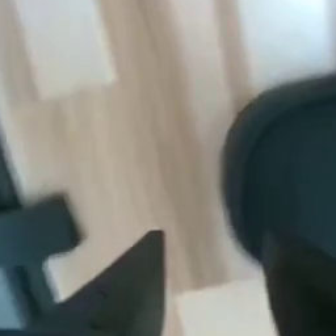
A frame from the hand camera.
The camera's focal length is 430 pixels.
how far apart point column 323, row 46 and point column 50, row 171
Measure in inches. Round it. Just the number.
5
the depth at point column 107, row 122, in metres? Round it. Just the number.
0.18
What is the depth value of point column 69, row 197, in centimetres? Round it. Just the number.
19
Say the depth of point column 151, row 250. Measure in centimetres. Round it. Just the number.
9
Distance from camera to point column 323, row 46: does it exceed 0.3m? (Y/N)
N
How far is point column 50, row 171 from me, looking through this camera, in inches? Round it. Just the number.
7
